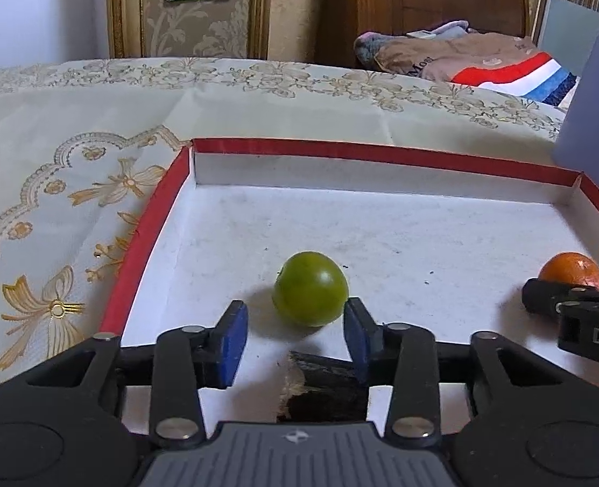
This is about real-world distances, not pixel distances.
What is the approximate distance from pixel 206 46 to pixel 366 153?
75.1 cm

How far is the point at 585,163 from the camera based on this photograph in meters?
0.334

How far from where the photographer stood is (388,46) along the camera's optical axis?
98.7cm

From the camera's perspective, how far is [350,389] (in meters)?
0.130

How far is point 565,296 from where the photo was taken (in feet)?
0.557

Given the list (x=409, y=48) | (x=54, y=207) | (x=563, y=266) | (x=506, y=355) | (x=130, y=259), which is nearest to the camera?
(x=506, y=355)

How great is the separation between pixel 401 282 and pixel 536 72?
1.546m

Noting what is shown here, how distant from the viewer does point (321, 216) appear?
258mm

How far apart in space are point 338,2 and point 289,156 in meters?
0.985

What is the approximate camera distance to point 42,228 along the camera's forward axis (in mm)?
224

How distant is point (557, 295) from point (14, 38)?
0.936 m

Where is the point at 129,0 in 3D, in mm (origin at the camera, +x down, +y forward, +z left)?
(-476, 643, 339)

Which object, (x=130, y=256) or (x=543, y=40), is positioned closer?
(x=130, y=256)

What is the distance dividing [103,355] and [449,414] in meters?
0.135

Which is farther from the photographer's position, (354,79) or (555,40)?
(555,40)

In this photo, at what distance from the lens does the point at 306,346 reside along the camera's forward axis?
185mm

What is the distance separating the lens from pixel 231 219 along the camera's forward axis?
24.7cm

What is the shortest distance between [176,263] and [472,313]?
0.540 ft

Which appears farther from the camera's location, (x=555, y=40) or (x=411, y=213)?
(x=555, y=40)

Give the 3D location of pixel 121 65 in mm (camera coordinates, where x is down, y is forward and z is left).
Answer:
(-244, 481, 249)

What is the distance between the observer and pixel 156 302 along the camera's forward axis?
0.187 m

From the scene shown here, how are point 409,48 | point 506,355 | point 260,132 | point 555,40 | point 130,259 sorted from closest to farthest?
point 506,355, point 130,259, point 260,132, point 409,48, point 555,40

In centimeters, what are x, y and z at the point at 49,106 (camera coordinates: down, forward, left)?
(-14.6, 36.6, 27.8)
